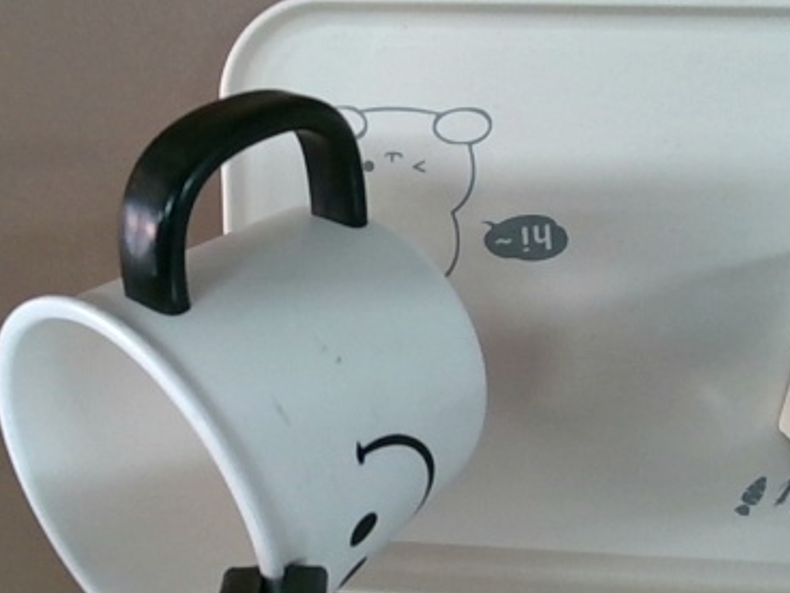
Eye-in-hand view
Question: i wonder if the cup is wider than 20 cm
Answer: Nope.

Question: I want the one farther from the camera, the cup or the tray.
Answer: The tray.

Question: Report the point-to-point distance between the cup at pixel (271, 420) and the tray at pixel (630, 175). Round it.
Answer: 18 cm.

